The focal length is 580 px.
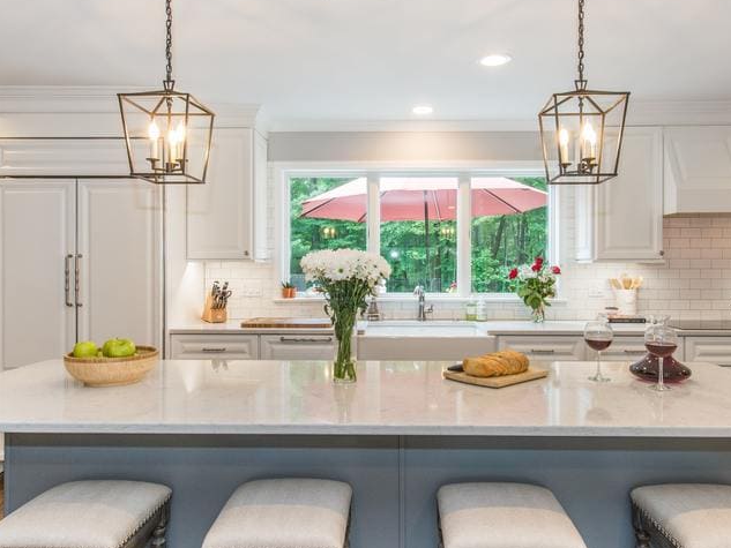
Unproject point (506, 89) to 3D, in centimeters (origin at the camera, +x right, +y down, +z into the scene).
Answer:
(91, -119, 366)

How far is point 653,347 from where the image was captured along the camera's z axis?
78.5 inches

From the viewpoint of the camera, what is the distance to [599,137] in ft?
6.56

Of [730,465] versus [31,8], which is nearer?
[730,465]

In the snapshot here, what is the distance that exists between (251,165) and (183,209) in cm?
56

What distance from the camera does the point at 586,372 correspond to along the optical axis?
2.31 meters

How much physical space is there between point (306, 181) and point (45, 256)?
6.46 feet

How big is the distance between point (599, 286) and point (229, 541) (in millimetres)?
3684

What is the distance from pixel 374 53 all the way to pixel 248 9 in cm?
75

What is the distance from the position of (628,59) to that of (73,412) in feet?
10.2

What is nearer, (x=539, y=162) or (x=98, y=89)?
(x=98, y=89)

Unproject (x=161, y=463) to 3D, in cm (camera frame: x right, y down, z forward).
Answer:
(-69, 64, 200)

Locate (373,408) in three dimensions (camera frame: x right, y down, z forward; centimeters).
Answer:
(3, 41, 175)

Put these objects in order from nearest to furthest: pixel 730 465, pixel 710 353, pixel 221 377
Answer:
pixel 730 465 → pixel 221 377 → pixel 710 353

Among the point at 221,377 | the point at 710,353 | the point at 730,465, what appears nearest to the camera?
the point at 730,465

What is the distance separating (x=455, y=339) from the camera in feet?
12.5

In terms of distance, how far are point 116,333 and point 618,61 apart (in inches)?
136

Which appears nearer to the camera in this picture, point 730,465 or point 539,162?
point 730,465

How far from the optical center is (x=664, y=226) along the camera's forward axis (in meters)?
4.26

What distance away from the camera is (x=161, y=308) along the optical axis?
380cm

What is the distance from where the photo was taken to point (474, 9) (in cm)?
253

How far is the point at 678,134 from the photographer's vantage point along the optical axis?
3919mm

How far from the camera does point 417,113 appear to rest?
4227mm
